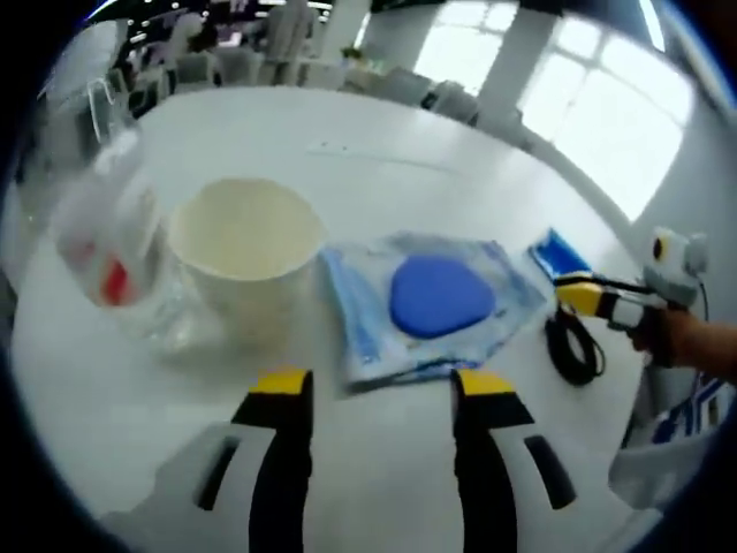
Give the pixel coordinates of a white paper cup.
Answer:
(245, 248)

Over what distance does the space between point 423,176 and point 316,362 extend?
1.072 ft

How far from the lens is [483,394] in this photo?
0.290 ft

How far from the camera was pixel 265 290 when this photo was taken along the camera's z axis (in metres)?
0.09

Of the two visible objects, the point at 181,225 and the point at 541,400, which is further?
the point at 541,400

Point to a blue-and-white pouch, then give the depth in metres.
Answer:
(364, 313), 0.161 metres

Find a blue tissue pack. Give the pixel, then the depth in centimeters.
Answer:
[555, 251], 31.7 centimeters

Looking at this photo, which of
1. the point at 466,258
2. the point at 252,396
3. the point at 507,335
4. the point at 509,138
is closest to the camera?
the point at 252,396

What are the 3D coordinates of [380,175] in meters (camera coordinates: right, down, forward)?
(0.005, -0.134, 0.326)

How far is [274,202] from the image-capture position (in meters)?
0.12

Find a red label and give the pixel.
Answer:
(114, 286)

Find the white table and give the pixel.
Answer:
(381, 151)

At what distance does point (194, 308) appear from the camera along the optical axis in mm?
135

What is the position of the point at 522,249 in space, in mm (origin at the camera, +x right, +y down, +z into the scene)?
(219, -33, 324)

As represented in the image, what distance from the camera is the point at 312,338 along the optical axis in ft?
0.50

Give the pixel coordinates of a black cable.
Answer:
[571, 346]

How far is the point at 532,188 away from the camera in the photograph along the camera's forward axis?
627mm

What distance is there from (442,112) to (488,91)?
120.0 cm

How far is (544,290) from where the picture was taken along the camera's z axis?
0.904ft

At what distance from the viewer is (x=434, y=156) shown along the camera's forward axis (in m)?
0.46

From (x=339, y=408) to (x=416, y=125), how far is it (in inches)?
28.50

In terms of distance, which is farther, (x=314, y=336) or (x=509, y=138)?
(x=509, y=138)

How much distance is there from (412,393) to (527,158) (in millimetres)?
1509
